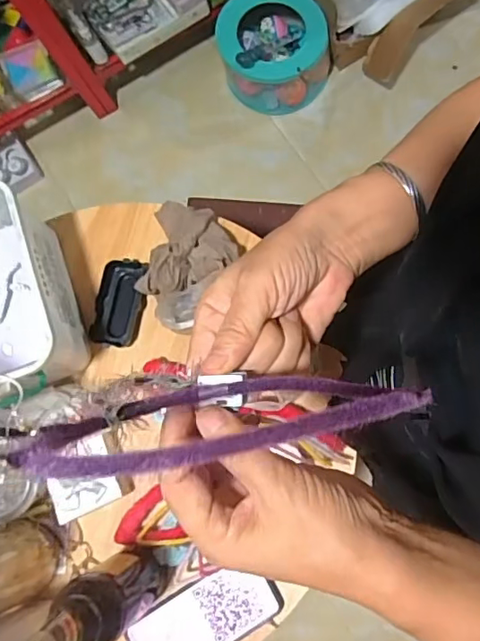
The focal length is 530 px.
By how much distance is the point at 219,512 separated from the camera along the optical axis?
0.908ft

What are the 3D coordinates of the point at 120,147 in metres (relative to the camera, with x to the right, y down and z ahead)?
(-0.304, -0.481, 1.479)

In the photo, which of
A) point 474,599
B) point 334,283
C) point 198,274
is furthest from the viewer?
point 198,274

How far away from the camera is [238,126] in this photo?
4.741 feet

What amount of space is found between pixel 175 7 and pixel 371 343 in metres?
1.194

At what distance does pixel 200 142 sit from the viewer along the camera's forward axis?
145.6 cm

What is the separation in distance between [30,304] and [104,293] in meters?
0.088

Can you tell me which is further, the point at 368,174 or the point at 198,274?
the point at 198,274

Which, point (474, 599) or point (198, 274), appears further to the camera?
point (198, 274)

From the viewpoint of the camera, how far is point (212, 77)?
5.136 ft

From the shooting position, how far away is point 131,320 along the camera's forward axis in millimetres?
698

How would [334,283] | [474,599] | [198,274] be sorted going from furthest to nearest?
[198,274]
[334,283]
[474,599]

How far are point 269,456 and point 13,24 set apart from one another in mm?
1439

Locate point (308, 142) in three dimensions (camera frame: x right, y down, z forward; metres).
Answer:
(0.206, -0.508, 1.433)

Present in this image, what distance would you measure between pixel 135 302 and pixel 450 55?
1.278 m

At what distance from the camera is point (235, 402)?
0.280 m

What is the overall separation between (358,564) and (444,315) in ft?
0.430

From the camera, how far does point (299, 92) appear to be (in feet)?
4.617

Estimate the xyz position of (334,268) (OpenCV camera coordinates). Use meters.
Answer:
(0.062, -0.034, 0.319)

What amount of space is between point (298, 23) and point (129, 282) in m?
1.141

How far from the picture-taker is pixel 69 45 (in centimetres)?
127.6

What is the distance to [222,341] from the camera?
0.291 m
